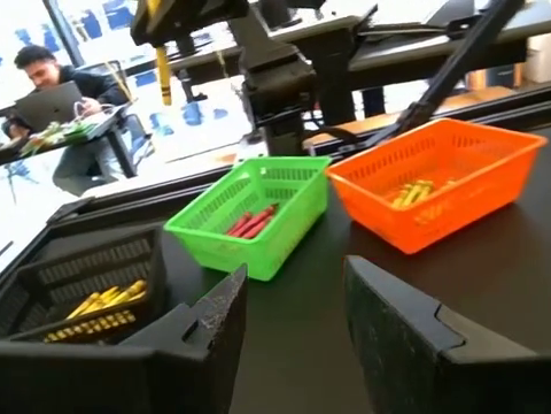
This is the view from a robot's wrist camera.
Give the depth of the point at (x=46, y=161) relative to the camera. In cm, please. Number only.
270.3

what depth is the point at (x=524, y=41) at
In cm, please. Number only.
64.2

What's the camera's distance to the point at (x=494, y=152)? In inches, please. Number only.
14.2

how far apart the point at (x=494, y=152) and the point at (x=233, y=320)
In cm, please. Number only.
36.1

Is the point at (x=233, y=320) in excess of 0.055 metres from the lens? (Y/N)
Y

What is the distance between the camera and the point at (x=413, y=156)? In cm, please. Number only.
40.5

